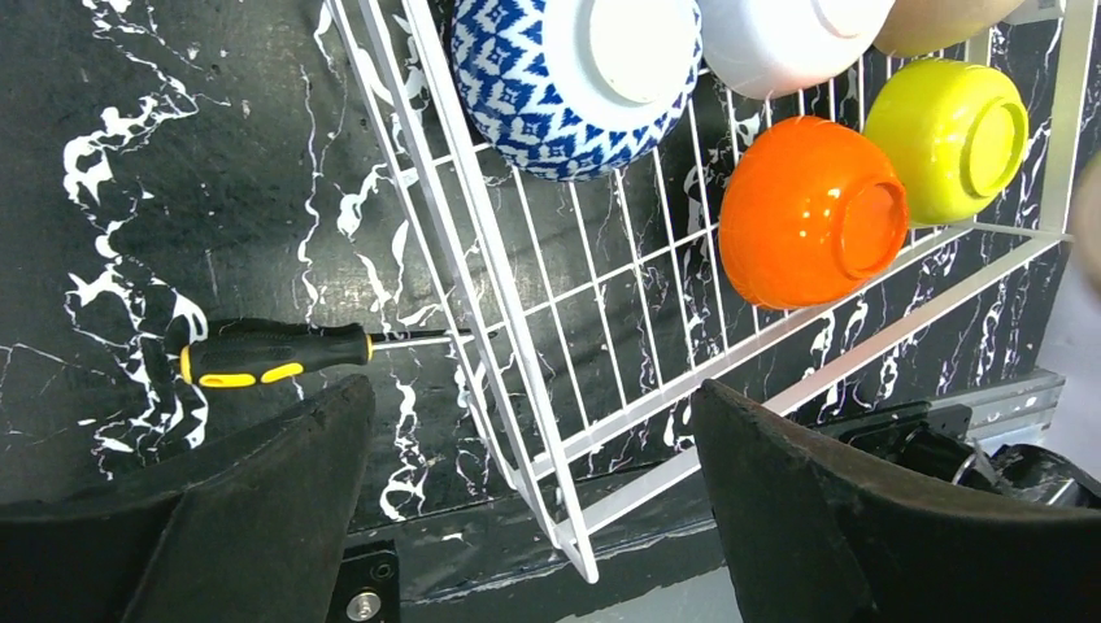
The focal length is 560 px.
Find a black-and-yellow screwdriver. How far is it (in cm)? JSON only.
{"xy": [246, 357], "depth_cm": 25.6}
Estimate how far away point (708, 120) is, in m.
0.356
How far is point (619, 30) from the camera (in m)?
0.205
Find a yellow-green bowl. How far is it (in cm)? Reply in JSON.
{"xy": [945, 126], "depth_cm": 32.4}
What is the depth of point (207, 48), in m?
0.236
